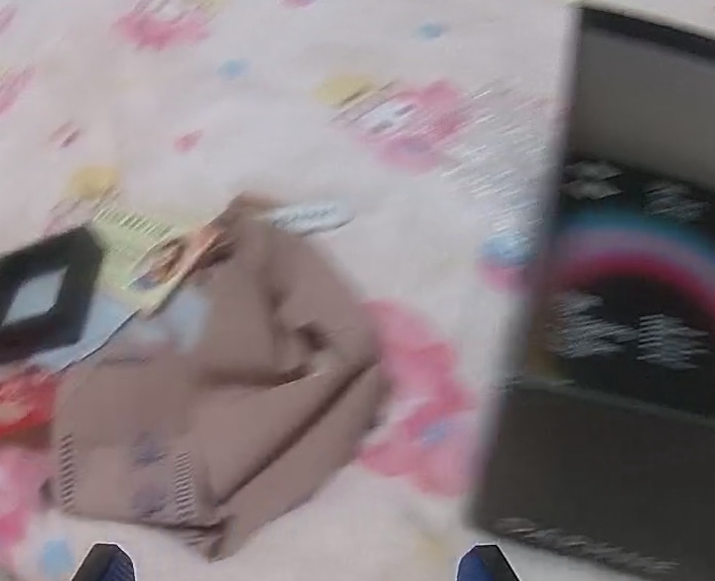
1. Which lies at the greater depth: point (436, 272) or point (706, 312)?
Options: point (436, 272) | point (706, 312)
point (436, 272)
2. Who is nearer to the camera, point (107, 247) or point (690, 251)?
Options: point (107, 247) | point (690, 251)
point (690, 251)
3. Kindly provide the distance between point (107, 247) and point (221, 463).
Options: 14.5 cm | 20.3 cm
14.5 cm
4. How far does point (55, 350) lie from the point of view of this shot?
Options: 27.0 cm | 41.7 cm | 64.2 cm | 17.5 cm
27.0 cm
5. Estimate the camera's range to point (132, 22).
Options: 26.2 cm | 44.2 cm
44.2 cm
